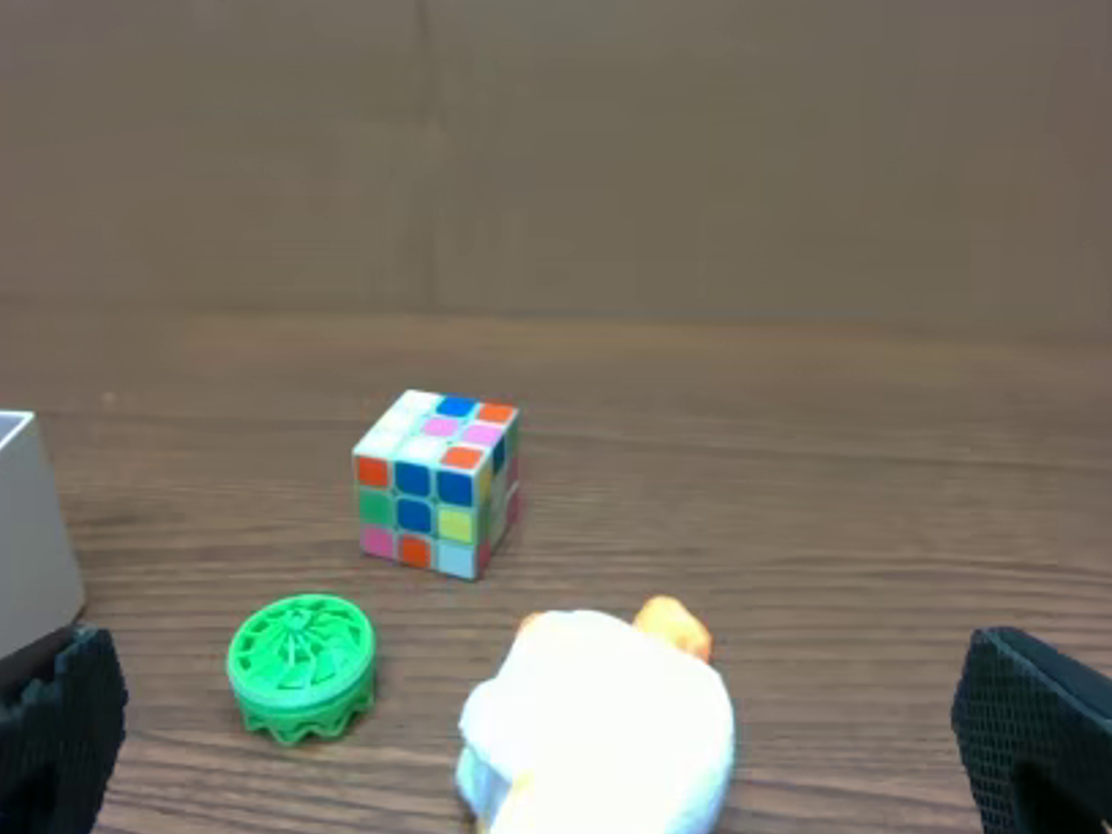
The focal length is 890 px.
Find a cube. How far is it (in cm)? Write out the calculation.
Position in the image: (440, 451)
Endpoints: (437, 396), (437, 570)
Apparent span = 570 - 396 = 174 px
True span ≈ 7.7 cm
Distance = focal length · true span / apparent span = 890 · 7.7 / 174 = 39.4 cm
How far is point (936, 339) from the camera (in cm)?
60.8
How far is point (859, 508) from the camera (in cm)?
43.2
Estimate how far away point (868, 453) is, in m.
0.478
